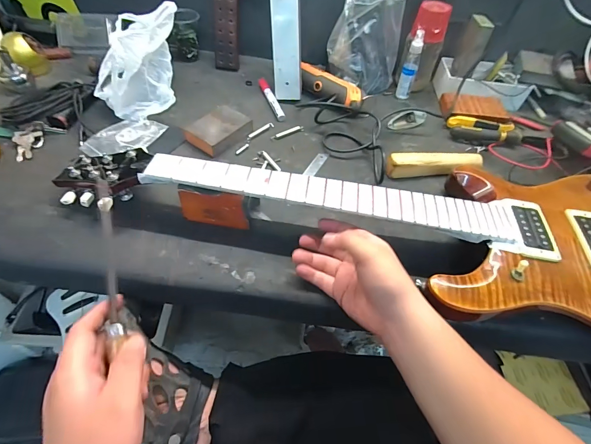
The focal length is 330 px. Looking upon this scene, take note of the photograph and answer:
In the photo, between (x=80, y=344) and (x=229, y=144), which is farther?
(x=229, y=144)

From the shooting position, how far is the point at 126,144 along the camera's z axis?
1.770ft

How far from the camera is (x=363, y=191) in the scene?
44.1 cm

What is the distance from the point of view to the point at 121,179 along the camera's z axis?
17.51 inches

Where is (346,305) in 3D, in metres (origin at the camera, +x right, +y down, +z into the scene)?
(0.061, 0.099, 0.400)

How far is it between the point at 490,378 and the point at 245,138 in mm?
489

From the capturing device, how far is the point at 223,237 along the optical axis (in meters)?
0.488

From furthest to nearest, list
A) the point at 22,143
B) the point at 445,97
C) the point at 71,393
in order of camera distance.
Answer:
the point at 445,97
the point at 22,143
the point at 71,393

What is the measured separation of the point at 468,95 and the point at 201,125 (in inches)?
21.33

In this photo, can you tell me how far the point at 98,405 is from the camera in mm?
251

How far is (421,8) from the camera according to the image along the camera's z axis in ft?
2.040

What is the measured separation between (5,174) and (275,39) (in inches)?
19.49

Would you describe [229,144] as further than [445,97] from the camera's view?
No

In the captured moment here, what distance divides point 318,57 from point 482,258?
0.558 meters

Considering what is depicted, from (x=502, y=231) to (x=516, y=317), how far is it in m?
0.107

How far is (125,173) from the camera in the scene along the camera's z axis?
0.448 metres

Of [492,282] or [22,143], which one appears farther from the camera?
[22,143]

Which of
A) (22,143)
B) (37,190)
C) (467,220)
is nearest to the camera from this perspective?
(467,220)

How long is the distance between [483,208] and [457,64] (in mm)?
422

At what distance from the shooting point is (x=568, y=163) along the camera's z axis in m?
0.578

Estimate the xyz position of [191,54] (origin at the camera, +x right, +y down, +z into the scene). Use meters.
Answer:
(-0.234, -0.380, 0.738)

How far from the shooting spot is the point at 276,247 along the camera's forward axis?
0.492 meters

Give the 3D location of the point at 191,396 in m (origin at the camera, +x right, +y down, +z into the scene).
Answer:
(-0.142, 0.237, 0.461)
